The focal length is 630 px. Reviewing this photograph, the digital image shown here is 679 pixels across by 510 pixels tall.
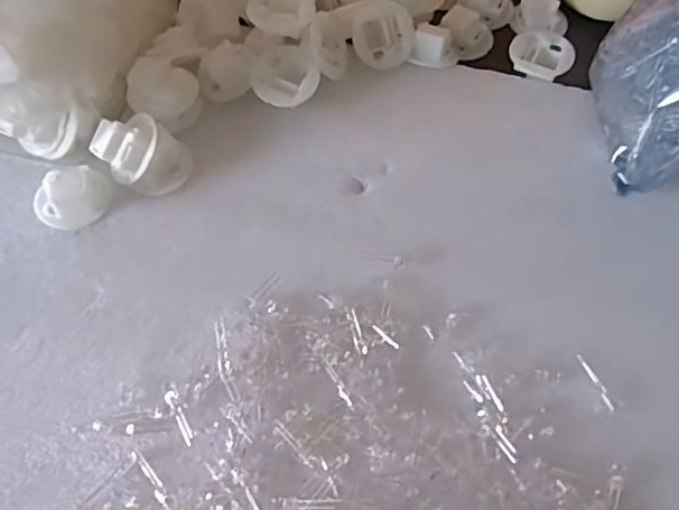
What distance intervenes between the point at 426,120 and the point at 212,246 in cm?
12.3

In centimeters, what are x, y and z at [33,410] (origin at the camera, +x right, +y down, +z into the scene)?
(-11.6, 5.9, 23.7)

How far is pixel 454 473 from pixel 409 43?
0.719 feet

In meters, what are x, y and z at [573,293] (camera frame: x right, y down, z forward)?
(0.099, 0.016, 0.267)

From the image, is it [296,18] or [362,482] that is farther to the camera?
[296,18]

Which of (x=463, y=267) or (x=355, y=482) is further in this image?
(x=463, y=267)

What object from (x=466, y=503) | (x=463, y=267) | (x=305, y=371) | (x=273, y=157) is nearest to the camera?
(x=466, y=503)

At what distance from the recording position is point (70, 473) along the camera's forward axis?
0.225m

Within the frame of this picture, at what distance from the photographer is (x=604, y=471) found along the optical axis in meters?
0.227

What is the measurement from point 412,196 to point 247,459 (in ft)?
0.455

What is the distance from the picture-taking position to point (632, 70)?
0.907 ft

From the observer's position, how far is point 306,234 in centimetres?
28.2

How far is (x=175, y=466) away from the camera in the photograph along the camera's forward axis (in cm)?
22.6

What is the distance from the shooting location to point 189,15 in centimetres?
32.7

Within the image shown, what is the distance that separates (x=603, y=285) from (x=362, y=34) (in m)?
0.172

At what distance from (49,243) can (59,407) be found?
76 millimetres

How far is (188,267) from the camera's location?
27.3 cm

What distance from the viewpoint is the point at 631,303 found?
266mm

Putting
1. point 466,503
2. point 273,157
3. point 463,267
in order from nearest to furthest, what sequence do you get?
point 466,503 → point 463,267 → point 273,157

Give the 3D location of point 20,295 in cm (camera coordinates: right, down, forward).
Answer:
(-13.3, 1.7, 26.3)

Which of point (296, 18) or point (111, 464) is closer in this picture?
point (111, 464)

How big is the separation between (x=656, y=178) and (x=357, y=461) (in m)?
0.180

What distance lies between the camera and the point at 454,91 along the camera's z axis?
1.076ft
